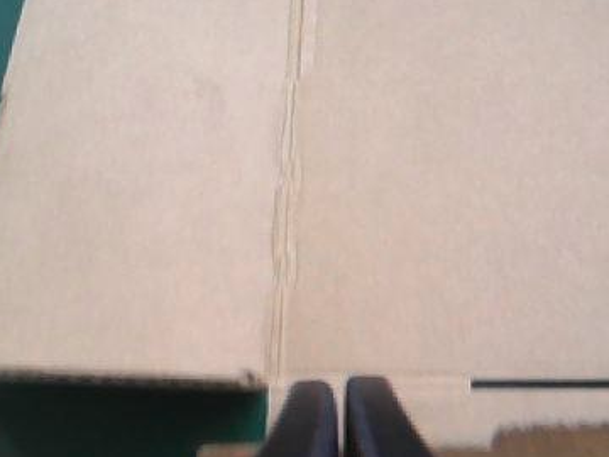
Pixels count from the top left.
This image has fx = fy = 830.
So how far away from us is point 481,171 in this picture?
A. 28.3 cm
B. 39.9 cm
Answer: A
So how far away from us is point 521,251 in this picture?
A. 26.8 cm
B. 17.5 cm
C. 11.5 cm
Answer: A
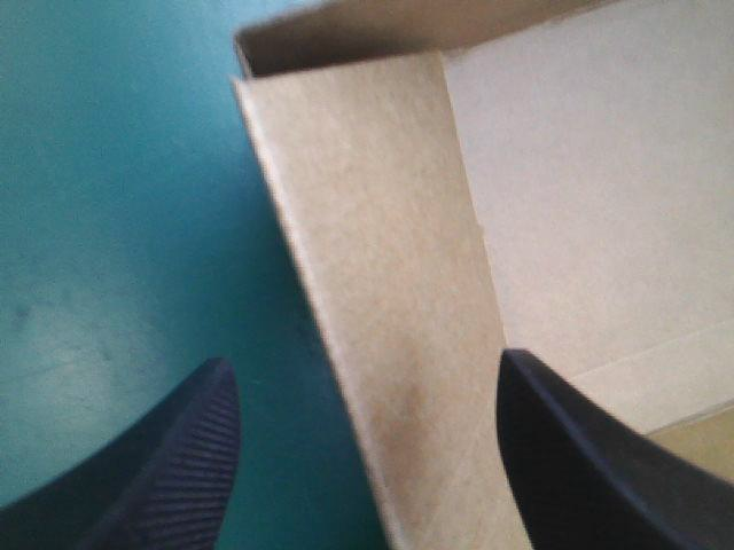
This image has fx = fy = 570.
So how far away from us is point 93,92 in this picture?
A. 95.8 cm
B. 44.3 cm
C. 20.5 cm
D. 207.2 cm
Answer: C
So how far away from us is point 731,407 in this picture?
A. 5.5 cm
B. 11.9 cm
C. 25.5 cm
Answer: C
